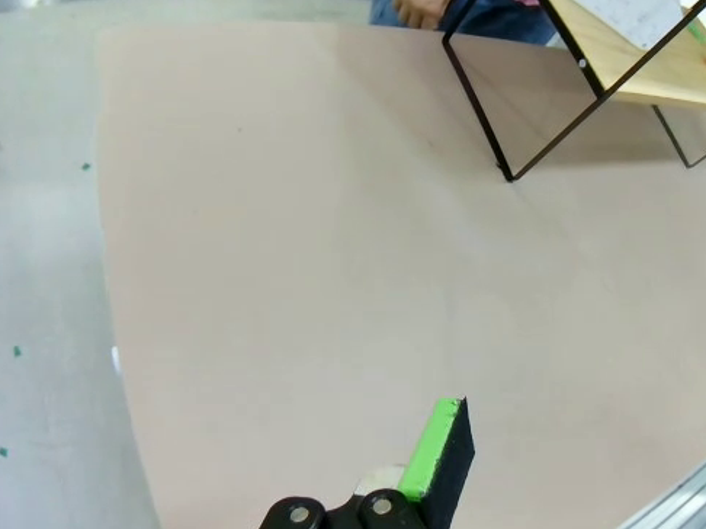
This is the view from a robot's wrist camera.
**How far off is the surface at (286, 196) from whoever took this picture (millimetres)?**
From the lens, the surface at (286, 196) is about 447 mm away.

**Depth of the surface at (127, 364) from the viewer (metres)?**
In this image, the depth of the surface at (127, 364) is roughly 0.325 m.

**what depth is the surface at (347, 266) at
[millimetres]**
The surface at (347, 266) sits 447 mm from the camera.

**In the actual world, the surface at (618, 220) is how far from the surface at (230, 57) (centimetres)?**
The real-world distance between the surface at (618, 220) and the surface at (230, 57) is approximately 50.9 cm.

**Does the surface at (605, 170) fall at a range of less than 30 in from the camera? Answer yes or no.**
Yes

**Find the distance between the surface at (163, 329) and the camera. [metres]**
From the lens, the surface at (163, 329) is about 0.347 m away.

